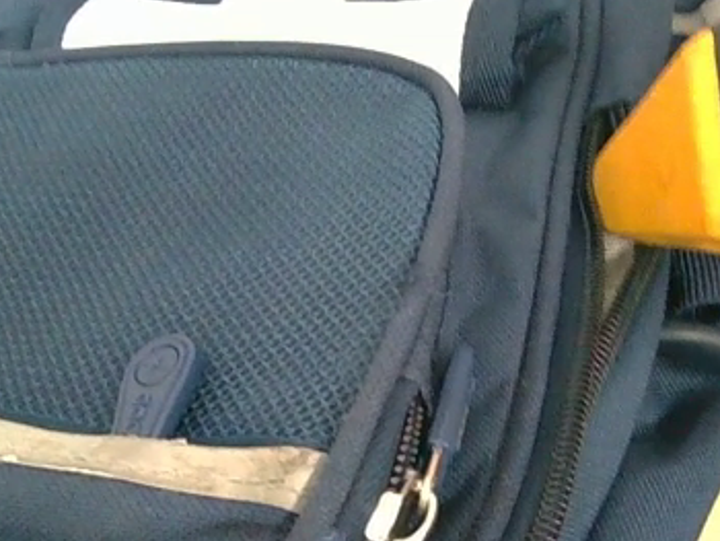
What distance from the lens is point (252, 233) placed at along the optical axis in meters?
0.153

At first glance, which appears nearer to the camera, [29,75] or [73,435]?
[73,435]

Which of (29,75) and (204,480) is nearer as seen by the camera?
(204,480)

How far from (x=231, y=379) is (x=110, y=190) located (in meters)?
0.054

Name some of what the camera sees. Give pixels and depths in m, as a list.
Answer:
- metal slider (404, 517): 0.125 m

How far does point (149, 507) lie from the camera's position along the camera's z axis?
0.400ft

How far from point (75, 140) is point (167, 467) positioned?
82 millimetres

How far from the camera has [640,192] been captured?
0.434 ft

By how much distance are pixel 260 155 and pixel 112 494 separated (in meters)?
0.073

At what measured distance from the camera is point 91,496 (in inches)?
4.85

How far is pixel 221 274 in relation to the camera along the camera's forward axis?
0.148 metres

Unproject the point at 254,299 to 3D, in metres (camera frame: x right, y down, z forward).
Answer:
(-0.019, 0.005, 0.144)

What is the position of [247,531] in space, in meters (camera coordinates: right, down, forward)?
(-0.017, 0.040, 0.120)

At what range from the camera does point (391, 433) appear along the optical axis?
5.04 inches

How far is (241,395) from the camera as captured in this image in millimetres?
132

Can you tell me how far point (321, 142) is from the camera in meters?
0.162
